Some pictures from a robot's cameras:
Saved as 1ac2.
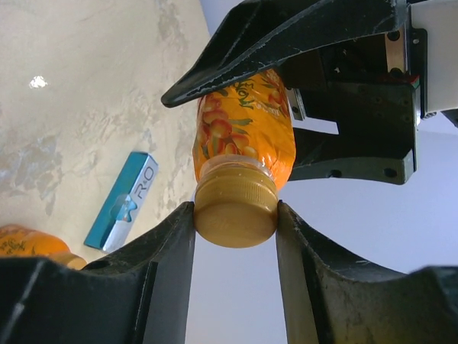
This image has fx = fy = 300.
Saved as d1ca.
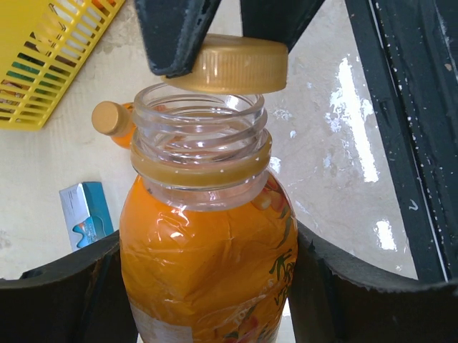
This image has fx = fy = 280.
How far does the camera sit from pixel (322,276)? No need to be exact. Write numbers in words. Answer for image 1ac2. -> seven centimetres
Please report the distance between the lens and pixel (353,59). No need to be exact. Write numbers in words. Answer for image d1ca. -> thirty-seven centimetres
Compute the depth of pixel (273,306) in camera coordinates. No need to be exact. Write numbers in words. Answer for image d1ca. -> ten centimetres
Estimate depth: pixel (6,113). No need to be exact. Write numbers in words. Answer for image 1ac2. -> thirty-six centimetres
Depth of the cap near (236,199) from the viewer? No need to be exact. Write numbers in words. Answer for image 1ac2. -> thirteen centimetres
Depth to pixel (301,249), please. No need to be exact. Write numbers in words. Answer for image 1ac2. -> nine centimetres
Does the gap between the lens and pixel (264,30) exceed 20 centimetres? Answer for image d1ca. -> no
